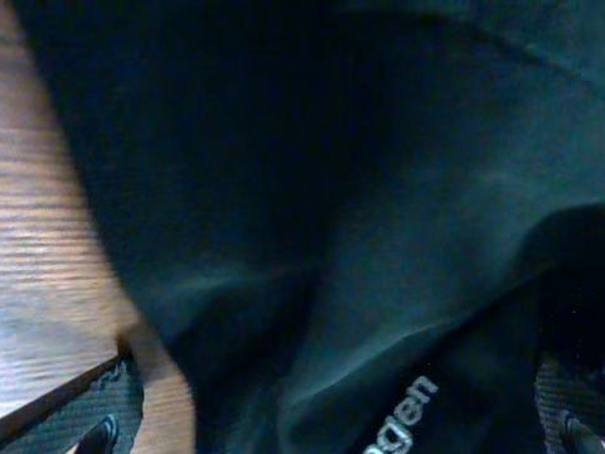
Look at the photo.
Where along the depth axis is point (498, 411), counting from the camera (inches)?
4.5 inches from the camera.
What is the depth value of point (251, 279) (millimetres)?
98 millimetres.
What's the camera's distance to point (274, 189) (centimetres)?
About 9.0 centimetres.
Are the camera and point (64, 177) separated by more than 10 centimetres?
nope
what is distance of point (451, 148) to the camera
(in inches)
Roughly 3.7 inches from the viewpoint.
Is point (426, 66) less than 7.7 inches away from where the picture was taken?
yep
